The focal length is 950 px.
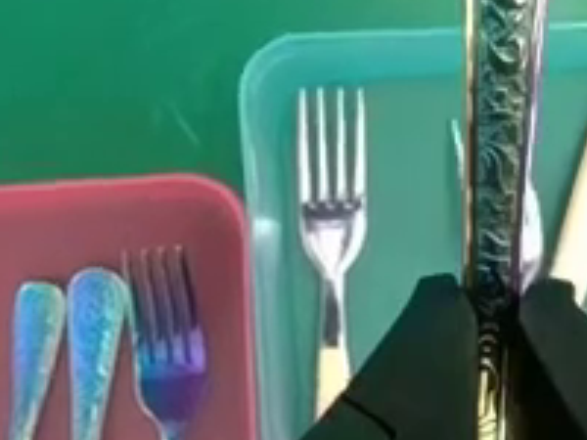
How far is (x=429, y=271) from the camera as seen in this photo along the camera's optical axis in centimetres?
34.7

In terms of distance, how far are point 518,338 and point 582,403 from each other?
0.015m

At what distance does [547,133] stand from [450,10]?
0.058 meters

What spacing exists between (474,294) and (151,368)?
0.878 ft

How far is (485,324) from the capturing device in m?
0.094

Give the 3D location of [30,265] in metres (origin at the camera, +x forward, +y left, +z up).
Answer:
(0.353, 0.093, -0.016)

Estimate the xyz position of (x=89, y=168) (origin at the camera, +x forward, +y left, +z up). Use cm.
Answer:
(35.2, 7.3, 1.9)

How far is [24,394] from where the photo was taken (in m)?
0.355

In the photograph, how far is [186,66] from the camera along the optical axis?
13.71 inches

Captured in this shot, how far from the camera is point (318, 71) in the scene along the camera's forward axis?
0.344 m

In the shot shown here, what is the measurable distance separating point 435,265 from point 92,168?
13.0 centimetres

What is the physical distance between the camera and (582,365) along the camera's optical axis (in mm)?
79

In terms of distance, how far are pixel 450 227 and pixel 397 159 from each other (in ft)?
0.104

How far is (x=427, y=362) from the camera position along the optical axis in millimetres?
80

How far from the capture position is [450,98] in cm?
34.4

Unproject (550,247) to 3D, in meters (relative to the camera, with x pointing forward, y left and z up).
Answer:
(0.345, -0.096, -0.010)

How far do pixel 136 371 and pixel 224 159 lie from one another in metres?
0.082

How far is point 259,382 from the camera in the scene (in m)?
0.347
